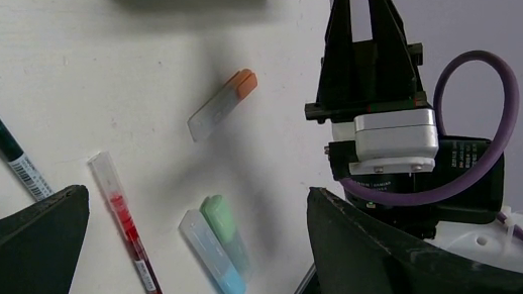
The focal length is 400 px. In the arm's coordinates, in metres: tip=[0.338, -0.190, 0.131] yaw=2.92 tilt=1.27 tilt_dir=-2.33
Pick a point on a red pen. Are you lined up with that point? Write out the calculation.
Red pen: pixel (101, 166)
Going straight down, the gripper lands at: (13, 190)
Offset right in the picture: about 0.057 m
Offset up in the picture: about 0.016 m
Picture right, in the arm's axes = (cos(yaw), sin(yaw)) = (cos(2.92), sin(2.92)) = (-0.976, 0.220)
Picture up, in the arm's axes = (-sin(yaw), cos(yaw)) = (-0.220, -0.976)
Move = offset right * picture right + offset up * picture up = 0.057 * (-0.976, 0.220) + 0.016 * (-0.220, -0.976) = (-0.059, -0.003) m
Goal = tip + move = (0.338, -0.190) + (-0.059, -0.003) = (0.279, -0.193) m
Length of the move = sqrt((-0.059)^2 + (-0.003)^2) = 0.059 m
Lined up (within 0.02 m)? 0.059 >= 0.02, so no
